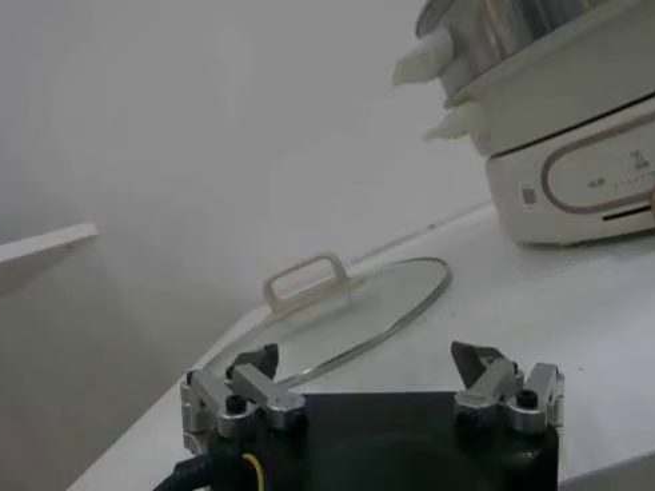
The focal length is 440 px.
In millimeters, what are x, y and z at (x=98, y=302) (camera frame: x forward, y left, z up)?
(901, 464, -115)

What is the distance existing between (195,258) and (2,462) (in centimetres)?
74.5

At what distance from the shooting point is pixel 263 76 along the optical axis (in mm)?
740

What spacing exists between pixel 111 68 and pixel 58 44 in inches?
3.94

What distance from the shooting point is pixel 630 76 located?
0.24 metres

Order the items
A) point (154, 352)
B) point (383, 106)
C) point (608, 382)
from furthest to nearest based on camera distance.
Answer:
point (154, 352), point (383, 106), point (608, 382)

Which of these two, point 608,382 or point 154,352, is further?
point 154,352

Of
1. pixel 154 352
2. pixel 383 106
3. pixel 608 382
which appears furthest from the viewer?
pixel 154 352

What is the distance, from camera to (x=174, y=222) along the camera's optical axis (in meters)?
0.83

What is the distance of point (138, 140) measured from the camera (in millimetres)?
797

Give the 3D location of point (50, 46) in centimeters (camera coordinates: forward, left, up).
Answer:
(77.1, 48.0, 34.4)

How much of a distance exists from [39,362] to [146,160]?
52.6 cm

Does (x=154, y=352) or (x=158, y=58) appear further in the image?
(x=154, y=352)

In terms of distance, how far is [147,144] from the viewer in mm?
797

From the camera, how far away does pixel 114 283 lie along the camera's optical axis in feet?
2.90

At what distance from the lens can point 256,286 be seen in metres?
0.84

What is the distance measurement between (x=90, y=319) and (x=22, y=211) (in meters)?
0.25

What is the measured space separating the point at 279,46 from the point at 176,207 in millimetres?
341

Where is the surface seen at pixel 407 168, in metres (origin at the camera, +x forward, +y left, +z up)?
(0.750, -0.138, 0.131)

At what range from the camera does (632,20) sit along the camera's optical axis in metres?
0.23

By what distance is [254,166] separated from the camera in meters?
0.78

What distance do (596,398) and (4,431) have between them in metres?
1.27
